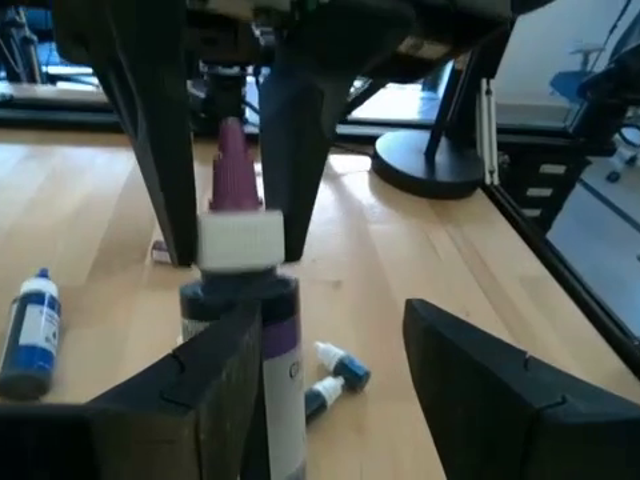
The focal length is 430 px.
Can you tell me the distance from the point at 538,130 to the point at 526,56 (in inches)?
110.73

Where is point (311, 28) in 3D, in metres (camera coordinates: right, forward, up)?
(-0.003, 0.130, 0.064)

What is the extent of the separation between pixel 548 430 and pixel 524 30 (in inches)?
141.20

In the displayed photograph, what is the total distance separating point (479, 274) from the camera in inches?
18.47

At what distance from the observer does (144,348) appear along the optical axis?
330 millimetres

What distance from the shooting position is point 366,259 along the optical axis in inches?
18.18

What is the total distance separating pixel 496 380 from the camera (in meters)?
0.070

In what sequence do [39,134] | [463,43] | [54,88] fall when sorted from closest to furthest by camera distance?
[463,43] → [39,134] → [54,88]

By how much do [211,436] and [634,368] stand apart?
1.458 ft

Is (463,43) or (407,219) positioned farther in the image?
(407,219)

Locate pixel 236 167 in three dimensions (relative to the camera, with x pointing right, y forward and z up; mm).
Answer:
(-24, 120, 20)

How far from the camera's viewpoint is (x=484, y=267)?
481 mm

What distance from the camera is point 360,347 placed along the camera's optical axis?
36.5cm

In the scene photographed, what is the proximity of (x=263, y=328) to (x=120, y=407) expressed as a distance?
0.062m

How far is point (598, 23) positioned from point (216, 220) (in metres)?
3.778

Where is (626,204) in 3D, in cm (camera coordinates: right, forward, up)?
(173.3, 256.9, 19.9)

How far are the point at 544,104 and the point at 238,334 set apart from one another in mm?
3795

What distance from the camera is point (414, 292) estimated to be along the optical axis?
1.410 ft

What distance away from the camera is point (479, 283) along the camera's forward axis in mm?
457

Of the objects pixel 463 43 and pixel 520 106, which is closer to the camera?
pixel 463 43

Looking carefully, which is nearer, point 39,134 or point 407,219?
point 407,219

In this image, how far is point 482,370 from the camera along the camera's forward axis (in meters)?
0.073

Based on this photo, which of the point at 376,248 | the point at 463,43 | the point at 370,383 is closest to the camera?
the point at 463,43
